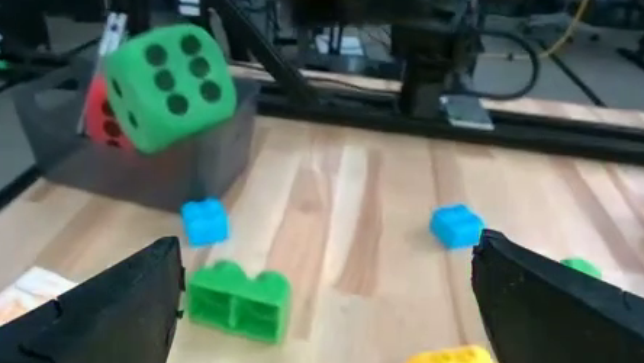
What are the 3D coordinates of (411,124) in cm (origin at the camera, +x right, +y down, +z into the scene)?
(10.4, -6.8, 56.4)

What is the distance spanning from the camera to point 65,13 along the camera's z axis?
3.395m

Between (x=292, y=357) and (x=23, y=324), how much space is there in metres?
0.250

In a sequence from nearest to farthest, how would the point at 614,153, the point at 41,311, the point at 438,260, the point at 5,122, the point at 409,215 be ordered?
the point at 41,311 → the point at 438,260 → the point at 409,215 → the point at 614,153 → the point at 5,122

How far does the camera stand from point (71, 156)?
0.389m

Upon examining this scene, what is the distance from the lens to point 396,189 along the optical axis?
471 millimetres

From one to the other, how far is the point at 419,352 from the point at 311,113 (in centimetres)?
33.9

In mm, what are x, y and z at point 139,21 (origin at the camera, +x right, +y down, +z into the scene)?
(-216, -190, 542)

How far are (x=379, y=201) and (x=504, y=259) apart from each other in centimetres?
35.8

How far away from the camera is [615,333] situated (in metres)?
0.067

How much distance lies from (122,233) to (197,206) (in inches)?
2.57

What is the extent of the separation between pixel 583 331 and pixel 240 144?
1.271 feet

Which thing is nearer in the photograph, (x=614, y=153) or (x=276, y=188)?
(x=276, y=188)

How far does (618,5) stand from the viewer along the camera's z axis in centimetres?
406.4

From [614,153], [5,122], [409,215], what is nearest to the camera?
[409,215]

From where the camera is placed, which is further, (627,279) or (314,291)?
(627,279)

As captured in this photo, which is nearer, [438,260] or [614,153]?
[438,260]

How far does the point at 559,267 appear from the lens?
8.7 centimetres

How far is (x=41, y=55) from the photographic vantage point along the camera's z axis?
64.0cm

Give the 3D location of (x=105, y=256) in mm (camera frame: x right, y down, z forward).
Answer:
(-165, 57, 347)

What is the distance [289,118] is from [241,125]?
6.67 inches

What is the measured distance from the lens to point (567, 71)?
3504mm

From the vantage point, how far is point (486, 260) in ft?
0.329
